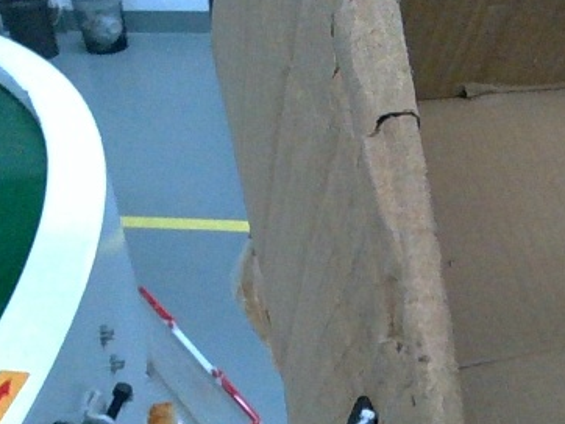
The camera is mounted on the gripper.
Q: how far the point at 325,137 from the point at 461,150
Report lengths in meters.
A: Straight line: 0.239 meters.
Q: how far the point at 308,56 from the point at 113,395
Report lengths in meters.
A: Straight line: 0.523 meters.
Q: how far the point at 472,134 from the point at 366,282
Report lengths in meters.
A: Straight line: 0.268 meters.
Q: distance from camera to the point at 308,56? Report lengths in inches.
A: Roughly 4.6 inches from the viewpoint.
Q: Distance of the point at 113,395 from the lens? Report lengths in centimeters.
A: Its depth is about 57.4 centimeters.
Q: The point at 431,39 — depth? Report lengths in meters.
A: I'd estimate 0.308 meters.
